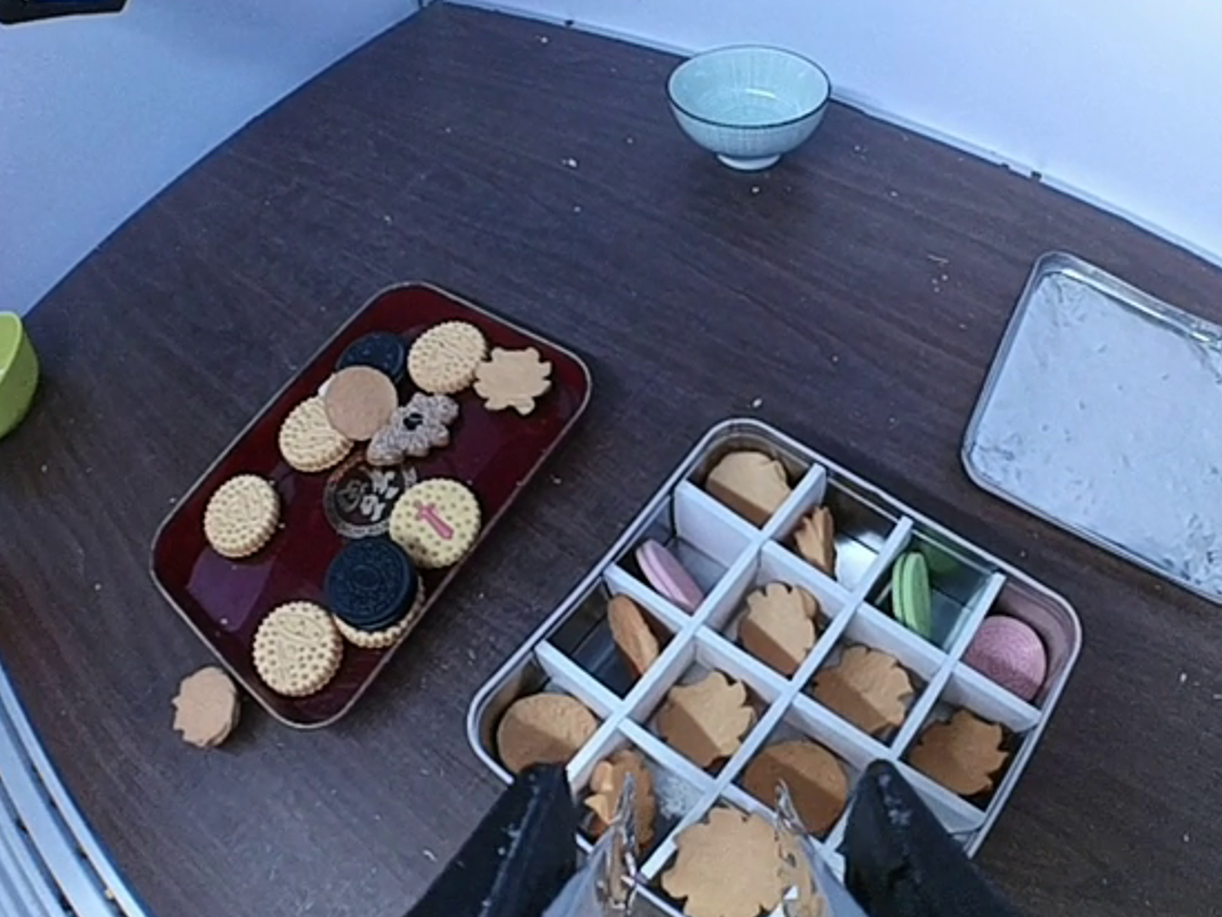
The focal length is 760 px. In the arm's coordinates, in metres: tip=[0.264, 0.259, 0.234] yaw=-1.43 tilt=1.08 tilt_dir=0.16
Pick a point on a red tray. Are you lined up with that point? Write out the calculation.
Red tray: pixel (495, 452)
Where the gripper would land if it went straight down: (728, 859)
Gap right in the image ≈ -0.116 m
Gap up in the image ≈ 0.201 m
Image right, in the arm's axes = (cos(yaw), sin(yaw)) = (cos(-1.43), sin(-1.43)) = (0.140, -0.990)
Image up, in the arm's axes = (-sin(yaw), cos(yaw)) = (0.990, 0.140)
Move = gap right · image right + gap up · image up = -0.116 · (0.140, -0.990) + 0.201 · (0.990, 0.140) = (0.183, 0.143) m
New position = tip + move = (0.264, 0.259) + (0.183, 0.143) = (0.447, 0.402) m
Length of the move = √(0.183² + 0.143²) = 0.232 m
Lined up (within 0.02 m)? 0.232 ≥ 0.02, so no
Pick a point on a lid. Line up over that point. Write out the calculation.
Lid: pixel (1127, 419)
Where the gripper would land if it went straight down: (728, 859)
Gap right in the image ≈ 0.236 m
Gap up in the image ≈ 0.208 m
Image right, in the arm's axes = (cos(yaw), sin(yaw)) = (cos(-1.43), sin(-1.43)) = (0.140, -0.990)
Image up, in the arm's axes = (-sin(yaw), cos(yaw)) = (0.990, 0.140)
Move = gap right · image right + gap up · image up = 0.236 · (0.140, -0.990) + 0.208 · (0.990, 0.140) = (0.239, -0.205) m
New position = tip + move = (0.264, 0.259) + (0.239, -0.205) = (0.503, 0.054) m
Length of the move = √(0.239² + (-0.205)²) = 0.315 m
Lined up to begin with (within 0.02 m)? 0.315 ≥ 0.02, so no
